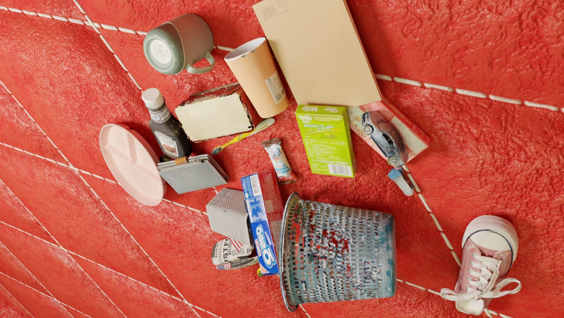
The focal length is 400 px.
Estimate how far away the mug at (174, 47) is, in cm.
71.7
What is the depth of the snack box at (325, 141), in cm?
71.8
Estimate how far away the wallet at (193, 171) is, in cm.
90.4
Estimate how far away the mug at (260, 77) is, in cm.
70.6
